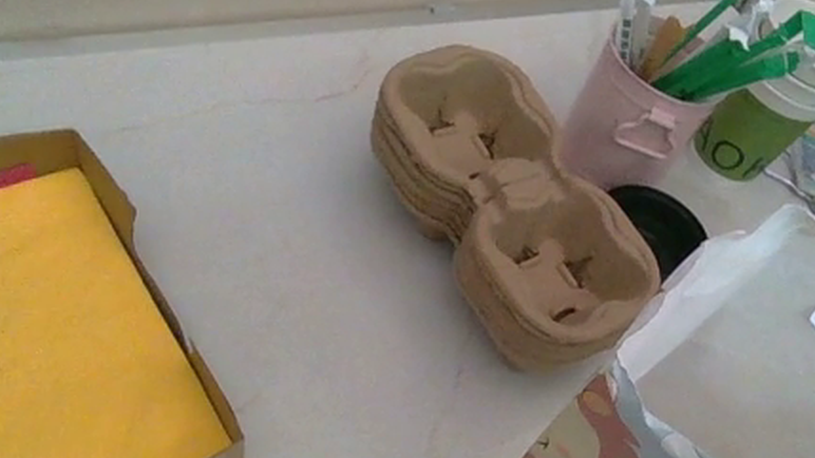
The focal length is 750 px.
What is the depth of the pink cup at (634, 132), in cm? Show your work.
Physical size ≈ 8.1 cm
Edges: (580, 96), (673, 158)
Apparent size = √((673 - 580)² + (158 - 96)²) = 112 px
Depth = focal length × physical size / apparent size = 750 × 8.1 / 112 = 54.2 cm
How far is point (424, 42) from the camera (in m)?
0.621
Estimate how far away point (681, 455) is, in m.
0.168
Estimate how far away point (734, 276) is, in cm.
23.5
